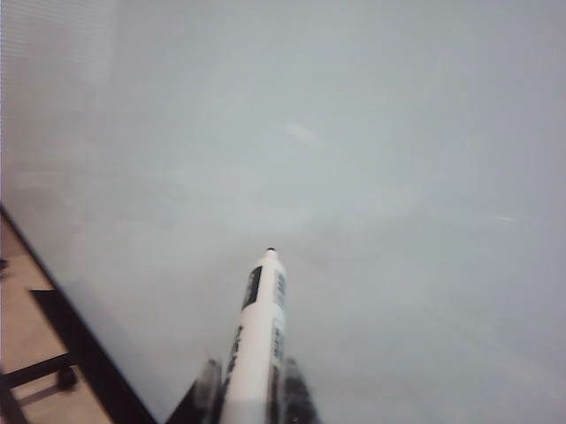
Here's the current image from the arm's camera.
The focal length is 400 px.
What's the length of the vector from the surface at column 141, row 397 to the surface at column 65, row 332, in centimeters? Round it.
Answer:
15
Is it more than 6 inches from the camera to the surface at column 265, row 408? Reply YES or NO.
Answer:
NO
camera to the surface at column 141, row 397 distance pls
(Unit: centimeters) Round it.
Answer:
50
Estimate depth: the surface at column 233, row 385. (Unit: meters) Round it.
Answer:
0.09
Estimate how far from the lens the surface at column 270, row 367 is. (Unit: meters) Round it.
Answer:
0.10
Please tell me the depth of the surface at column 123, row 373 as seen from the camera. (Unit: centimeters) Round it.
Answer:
53
